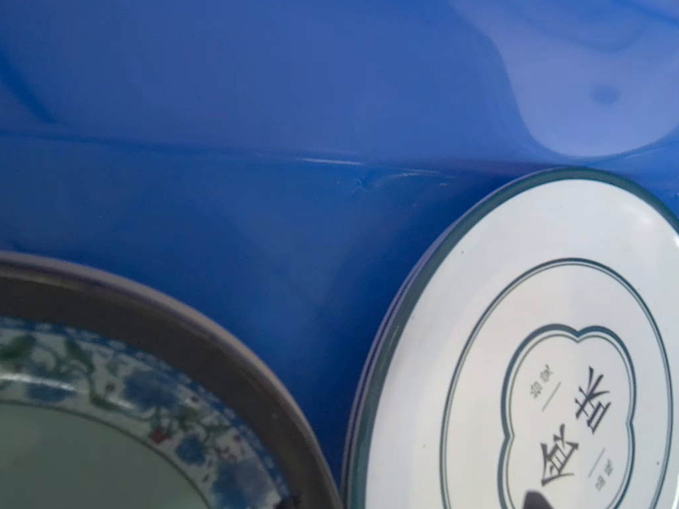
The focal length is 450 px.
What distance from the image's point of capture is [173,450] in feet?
0.35

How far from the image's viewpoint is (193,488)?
0.351 ft

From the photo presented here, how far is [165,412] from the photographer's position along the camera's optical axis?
10.4 cm

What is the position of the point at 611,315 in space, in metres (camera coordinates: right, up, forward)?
(0.104, -0.022, 0.155)

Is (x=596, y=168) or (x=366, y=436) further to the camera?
(x=596, y=168)

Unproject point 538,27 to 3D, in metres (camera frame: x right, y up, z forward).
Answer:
(0.030, 0.032, 0.064)

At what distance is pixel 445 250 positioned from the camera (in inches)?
4.74

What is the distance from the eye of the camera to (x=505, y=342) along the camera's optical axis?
13.8 centimetres

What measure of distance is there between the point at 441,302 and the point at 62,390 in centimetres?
8.7

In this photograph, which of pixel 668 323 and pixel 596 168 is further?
pixel 668 323

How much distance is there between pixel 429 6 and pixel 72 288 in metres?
0.08

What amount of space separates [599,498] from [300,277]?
0.13m

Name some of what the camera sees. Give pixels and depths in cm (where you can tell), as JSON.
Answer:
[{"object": "white emblem plate", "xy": [547, 298], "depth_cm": 14.5}, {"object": "blue plastic bin", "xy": [195, 44]}, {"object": "black plate", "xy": [259, 375], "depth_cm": 10.2}]

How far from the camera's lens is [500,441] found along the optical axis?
5.45 inches

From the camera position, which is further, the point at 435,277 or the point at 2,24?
the point at 435,277

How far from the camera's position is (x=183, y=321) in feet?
0.32

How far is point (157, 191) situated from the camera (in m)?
0.12

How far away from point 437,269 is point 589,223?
67mm
